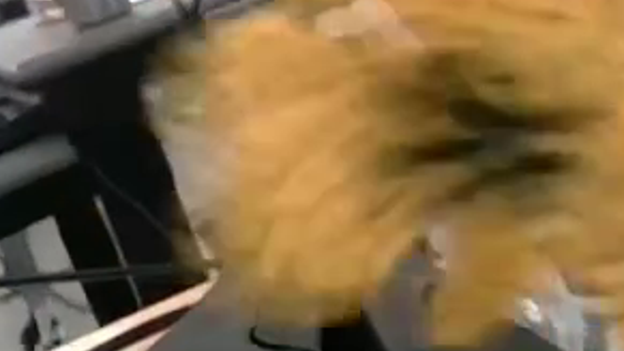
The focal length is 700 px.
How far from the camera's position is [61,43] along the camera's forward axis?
634 millimetres

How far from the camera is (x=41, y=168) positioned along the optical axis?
0.597 metres

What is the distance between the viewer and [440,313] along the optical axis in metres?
0.067

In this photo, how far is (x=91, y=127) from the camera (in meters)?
0.618

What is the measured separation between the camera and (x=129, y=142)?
25.20 inches

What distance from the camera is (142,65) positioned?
62.7 cm

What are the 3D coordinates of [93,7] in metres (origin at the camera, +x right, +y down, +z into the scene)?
(-0.220, -0.169, 0.667)

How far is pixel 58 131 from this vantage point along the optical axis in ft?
2.082

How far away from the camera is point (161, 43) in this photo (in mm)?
631

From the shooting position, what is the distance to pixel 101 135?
62.5cm
